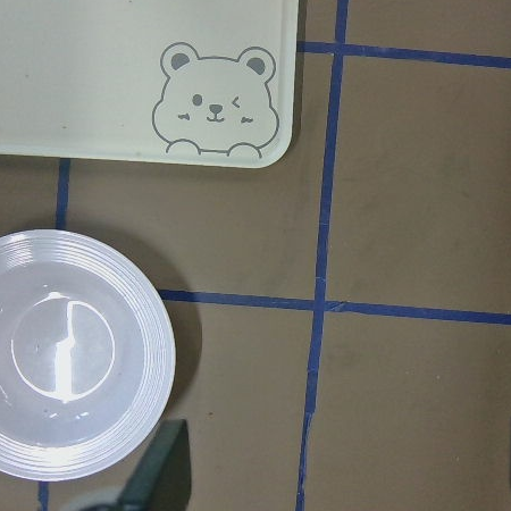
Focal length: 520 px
Relative to the jaws, the side-to-side position of the plate at x=59, y=340 is twenty-four centimetres to the left.
Compared with the fingertips, the tray at x=160, y=63 sits off to the side by fifteen centimetres to the left.
From the hand camera's perspective, the tray at x=160, y=63 is offset from the gripper centerline by nineteen centimetres up.
